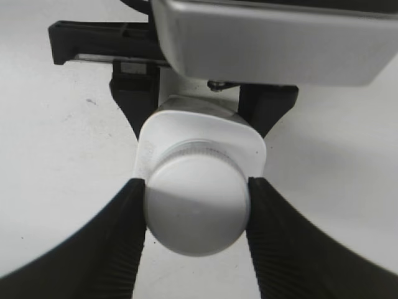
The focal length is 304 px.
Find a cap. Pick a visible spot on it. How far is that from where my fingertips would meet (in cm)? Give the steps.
Where the fingertips would meet: pixel (197, 202), depth ≈ 12.1 cm
Cap: pixel (197, 208), depth ≈ 10.6 cm
Ahead = object depth - fingertip depth = 10.6 - 12.1 = -1.5 cm
Right of the fingertips ≈ 0.0 cm
Down from the fingertips ≈ -0.1 cm
Distance = √(ahead² + right² + down²) = √((-1.5)² + 0.0² + (-0.1)²) = 1.5 cm
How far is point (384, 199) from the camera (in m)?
0.243
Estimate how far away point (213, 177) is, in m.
0.105
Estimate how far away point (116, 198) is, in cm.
10.0
